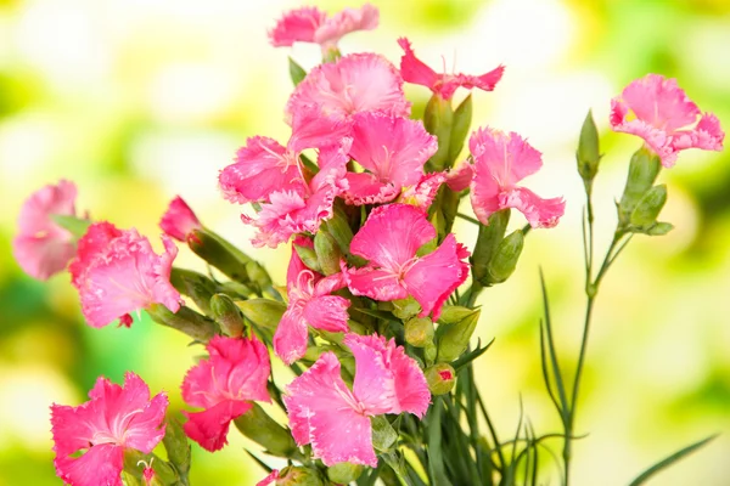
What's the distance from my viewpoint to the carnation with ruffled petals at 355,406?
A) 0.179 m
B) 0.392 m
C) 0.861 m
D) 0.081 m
B)
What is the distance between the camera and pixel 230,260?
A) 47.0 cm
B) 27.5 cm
A)
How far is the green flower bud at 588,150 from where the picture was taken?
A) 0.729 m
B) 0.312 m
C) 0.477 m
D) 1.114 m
C)
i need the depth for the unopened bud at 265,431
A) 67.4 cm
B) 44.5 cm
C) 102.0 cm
B)
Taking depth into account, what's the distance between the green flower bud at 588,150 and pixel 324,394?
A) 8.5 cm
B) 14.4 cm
B)
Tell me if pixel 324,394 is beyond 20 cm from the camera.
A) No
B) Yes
B)
